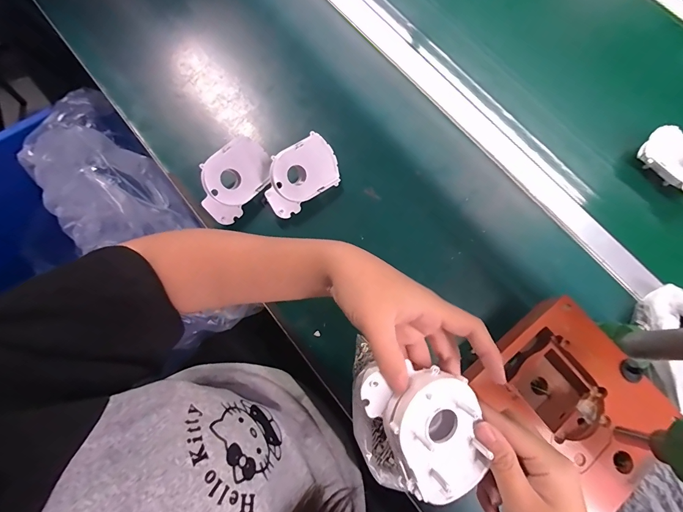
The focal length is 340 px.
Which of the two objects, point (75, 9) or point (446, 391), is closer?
point (446, 391)

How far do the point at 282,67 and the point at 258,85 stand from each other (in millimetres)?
45

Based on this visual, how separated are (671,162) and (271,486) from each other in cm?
57.8

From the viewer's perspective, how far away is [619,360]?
31.5 cm

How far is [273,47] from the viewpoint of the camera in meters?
0.504

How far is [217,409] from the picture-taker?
0.901 ft

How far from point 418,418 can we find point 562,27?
112.1 centimetres

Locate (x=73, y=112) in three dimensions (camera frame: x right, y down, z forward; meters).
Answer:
(-0.453, -0.244, 0.603)

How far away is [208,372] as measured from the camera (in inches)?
17.29

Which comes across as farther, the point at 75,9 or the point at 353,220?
the point at 75,9

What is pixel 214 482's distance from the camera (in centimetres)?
23.8

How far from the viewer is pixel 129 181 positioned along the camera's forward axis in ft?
1.393

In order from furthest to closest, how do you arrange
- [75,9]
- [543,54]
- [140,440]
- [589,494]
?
1. [543,54]
2. [75,9]
3. [589,494]
4. [140,440]

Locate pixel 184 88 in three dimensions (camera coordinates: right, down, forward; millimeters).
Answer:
(-216, -233, 484)

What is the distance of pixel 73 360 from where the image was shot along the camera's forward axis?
0.733ft

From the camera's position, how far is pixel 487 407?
0.846ft

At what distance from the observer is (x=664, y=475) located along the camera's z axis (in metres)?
0.318

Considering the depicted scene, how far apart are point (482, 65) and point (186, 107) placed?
912 mm

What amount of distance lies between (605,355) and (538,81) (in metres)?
0.952

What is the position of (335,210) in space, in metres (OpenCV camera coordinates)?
(-0.006, -0.057, 0.432)

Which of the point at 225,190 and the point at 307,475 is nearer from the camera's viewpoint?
the point at 307,475

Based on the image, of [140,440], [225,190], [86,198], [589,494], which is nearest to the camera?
[140,440]
